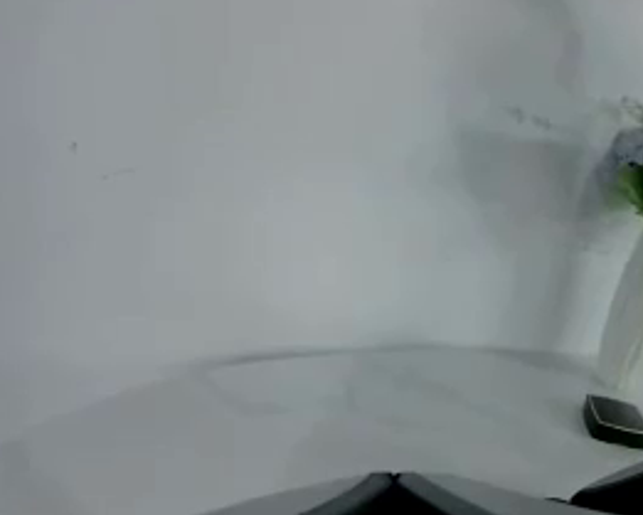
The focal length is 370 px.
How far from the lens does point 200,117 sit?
44.5 centimetres

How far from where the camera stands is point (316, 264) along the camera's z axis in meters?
0.469

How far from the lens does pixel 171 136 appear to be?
45.3cm

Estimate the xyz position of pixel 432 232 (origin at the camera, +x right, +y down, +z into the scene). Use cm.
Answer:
(13.7, -3.3, 44.9)

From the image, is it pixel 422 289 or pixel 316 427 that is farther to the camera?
pixel 422 289

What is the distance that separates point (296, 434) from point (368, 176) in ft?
0.982

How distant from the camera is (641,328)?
13.34 inches

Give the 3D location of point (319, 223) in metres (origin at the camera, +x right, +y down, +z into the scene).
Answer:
(-0.004, -0.042, 0.459)

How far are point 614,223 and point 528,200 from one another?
0.472 ft

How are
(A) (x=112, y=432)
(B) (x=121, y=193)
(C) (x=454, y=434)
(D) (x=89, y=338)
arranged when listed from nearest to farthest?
(A) (x=112, y=432)
(C) (x=454, y=434)
(B) (x=121, y=193)
(D) (x=89, y=338)

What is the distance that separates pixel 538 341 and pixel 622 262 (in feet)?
0.572

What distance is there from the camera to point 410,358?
436mm

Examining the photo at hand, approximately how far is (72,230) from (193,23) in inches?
12.28

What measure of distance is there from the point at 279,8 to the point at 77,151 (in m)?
0.315

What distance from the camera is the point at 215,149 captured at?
452mm

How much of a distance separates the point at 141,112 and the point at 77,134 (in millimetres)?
101

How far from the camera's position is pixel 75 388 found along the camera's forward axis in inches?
21.26

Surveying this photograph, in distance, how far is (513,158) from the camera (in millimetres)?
422

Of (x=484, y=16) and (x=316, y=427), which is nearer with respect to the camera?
(x=316, y=427)

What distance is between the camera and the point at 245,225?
1.532ft

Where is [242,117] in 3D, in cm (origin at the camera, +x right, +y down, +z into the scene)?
(-9.6, -16.8, 44.2)

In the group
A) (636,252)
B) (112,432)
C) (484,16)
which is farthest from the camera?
(484,16)

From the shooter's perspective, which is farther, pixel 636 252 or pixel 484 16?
pixel 484 16
